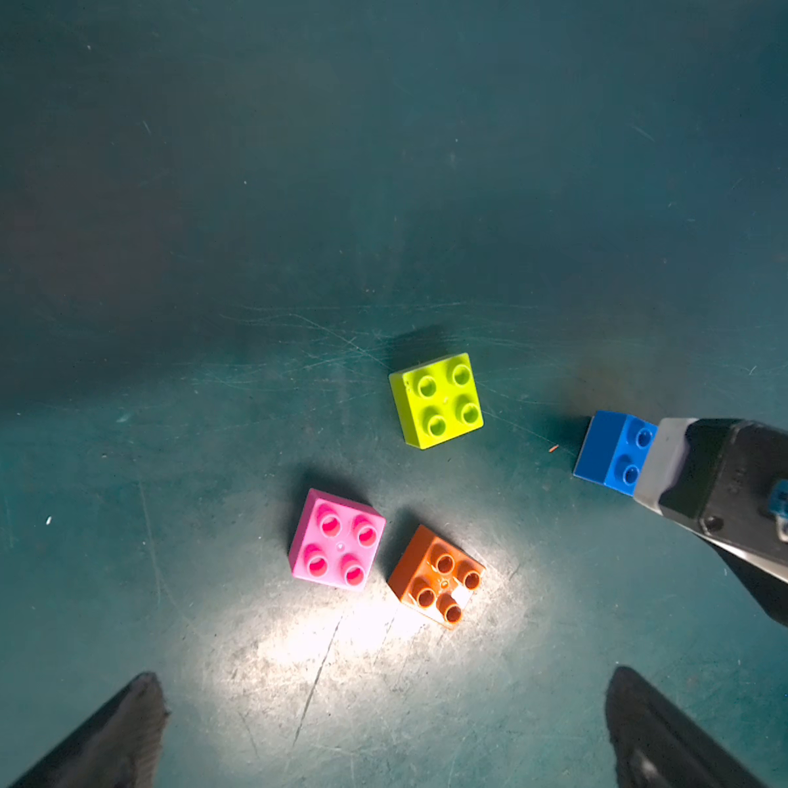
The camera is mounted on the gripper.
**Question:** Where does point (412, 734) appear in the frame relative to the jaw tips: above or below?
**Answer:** Below

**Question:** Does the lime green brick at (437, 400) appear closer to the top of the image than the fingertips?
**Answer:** Yes

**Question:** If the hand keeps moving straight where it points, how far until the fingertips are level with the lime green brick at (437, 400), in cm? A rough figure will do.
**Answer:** About 11 cm

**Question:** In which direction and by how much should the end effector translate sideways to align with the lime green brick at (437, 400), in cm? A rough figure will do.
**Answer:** Right 2 cm

